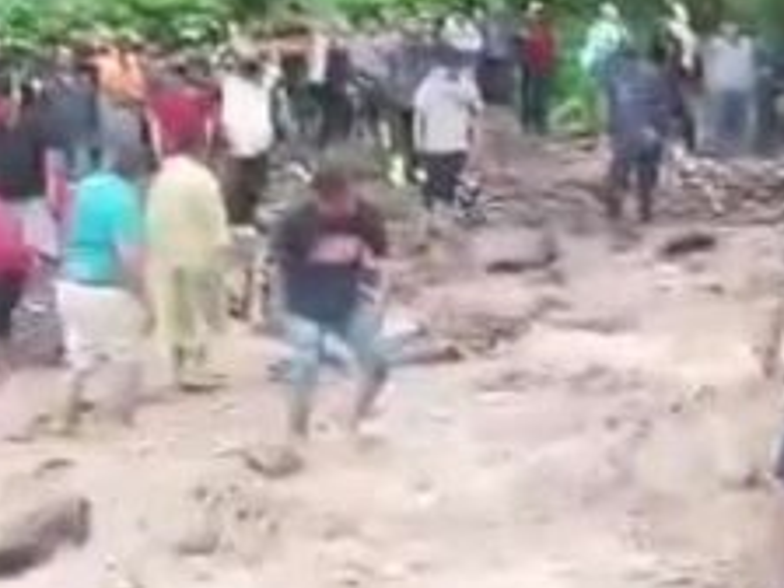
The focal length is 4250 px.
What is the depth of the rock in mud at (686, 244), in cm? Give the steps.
Opposite edges: (655, 252), (717, 236)
Physical span ≈ 33.9 cm
Apparent span = √((717 - 655)² + (252 - 236)²) = 64 px
Depth = focal length · physical span / apparent span = 4250 · 33.9 / 64 = 2251.2 cm
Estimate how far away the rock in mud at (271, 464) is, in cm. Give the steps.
Opposite edges: (242, 462), (303, 458)
Physical span ≈ 21.8 cm
Apparent span = √((303 - 242)² + (462 - 458)²) = 61 px
Depth = focal length · physical span / apparent span = 4250 · 21.8 / 61 = 1518.9 cm
